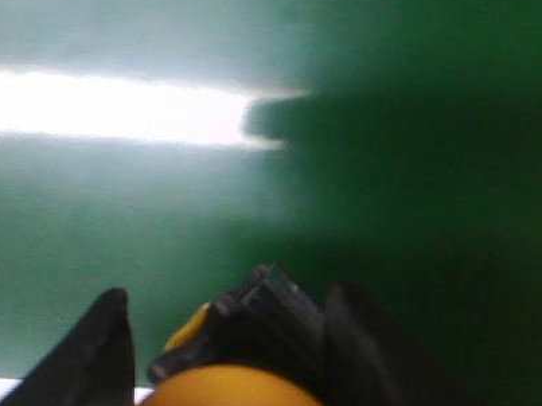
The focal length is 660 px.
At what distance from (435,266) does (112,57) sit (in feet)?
0.37

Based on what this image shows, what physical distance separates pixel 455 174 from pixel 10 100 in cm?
13.4

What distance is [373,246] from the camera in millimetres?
198

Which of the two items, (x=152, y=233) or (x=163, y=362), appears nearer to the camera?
(x=163, y=362)

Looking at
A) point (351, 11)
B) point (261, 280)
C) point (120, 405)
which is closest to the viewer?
point (120, 405)

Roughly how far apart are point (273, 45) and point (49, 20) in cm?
6.8

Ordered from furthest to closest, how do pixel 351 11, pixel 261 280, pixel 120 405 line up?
pixel 351 11
pixel 261 280
pixel 120 405

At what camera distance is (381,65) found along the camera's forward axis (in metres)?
0.19

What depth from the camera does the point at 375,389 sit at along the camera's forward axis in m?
0.09

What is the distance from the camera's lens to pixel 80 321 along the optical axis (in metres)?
0.10

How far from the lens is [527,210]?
0.19 meters

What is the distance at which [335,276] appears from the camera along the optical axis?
19.9 centimetres

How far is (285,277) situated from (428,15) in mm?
99

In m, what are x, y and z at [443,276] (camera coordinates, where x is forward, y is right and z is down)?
(0.198, 0.049, 0.021)

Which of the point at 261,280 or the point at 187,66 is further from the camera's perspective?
the point at 187,66

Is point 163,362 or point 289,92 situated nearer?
point 163,362

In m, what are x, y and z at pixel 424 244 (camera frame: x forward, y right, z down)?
(0.197, 0.044, 0.012)

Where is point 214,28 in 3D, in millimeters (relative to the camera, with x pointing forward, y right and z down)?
(192, -17, -51)

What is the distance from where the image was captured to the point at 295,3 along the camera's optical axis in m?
0.19

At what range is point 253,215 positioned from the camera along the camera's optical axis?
198 mm

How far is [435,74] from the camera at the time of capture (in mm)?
191

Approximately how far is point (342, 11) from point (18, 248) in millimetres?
121

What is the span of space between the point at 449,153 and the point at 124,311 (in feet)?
0.39
